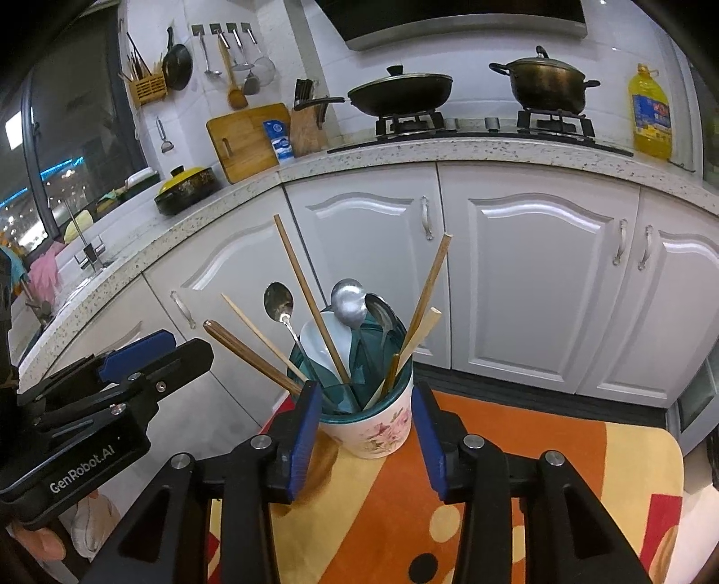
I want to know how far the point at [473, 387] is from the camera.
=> 86.9 centimeters
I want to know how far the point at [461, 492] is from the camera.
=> 6.3 centimeters
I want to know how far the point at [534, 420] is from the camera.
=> 26.8 centimeters
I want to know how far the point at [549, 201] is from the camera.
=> 41.6 centimeters
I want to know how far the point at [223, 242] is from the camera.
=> 60.3 centimeters
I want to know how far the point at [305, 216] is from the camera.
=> 76.5 centimeters
